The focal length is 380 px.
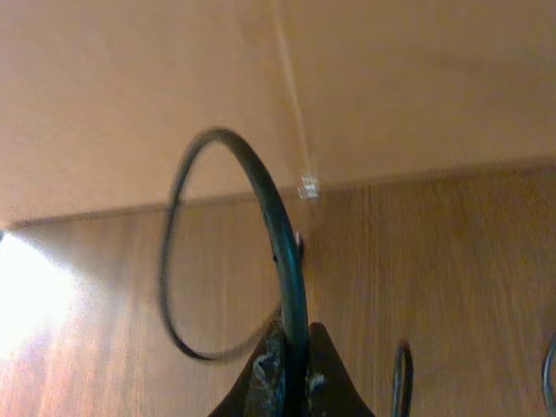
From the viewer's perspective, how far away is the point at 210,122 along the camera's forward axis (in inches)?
13.19

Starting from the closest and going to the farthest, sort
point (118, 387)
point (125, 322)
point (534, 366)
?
point (534, 366)
point (118, 387)
point (125, 322)

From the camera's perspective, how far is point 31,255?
47.4cm

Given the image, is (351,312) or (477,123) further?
(351,312)

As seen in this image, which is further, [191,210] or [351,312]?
[191,210]

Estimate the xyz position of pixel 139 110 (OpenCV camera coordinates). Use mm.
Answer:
(-114, -81, 320)

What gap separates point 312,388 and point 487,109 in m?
0.34

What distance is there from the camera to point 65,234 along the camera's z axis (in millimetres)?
477

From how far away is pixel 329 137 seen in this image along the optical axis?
0.36 metres

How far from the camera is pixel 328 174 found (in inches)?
16.37

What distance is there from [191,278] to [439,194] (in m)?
0.29

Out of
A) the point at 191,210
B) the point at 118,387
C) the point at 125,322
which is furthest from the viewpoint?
the point at 191,210

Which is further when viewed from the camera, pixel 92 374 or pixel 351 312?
pixel 92 374

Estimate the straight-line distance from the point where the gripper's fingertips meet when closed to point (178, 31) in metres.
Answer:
0.23

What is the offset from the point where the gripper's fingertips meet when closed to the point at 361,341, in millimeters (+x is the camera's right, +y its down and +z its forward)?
(77, 96, 268)

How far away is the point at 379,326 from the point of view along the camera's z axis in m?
0.37

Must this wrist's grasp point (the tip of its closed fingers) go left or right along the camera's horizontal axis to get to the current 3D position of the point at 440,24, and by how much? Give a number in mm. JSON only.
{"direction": "right", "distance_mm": 105}

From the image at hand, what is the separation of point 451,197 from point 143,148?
12.85 inches

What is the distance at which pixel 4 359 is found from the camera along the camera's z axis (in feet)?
1.40

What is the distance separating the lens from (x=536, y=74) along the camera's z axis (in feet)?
0.94

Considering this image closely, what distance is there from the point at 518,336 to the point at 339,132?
0.843 feet

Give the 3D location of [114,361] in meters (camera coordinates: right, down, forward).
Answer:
(-0.170, 0.160, 0.401)

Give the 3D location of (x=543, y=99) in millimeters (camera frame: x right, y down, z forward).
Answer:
(234, -96, 313)

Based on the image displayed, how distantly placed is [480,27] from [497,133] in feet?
0.47

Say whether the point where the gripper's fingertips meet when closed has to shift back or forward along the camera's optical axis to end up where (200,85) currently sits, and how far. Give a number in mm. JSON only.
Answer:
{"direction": "forward", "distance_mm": 200}

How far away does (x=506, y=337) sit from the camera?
340 millimetres

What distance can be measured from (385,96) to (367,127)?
0.04m
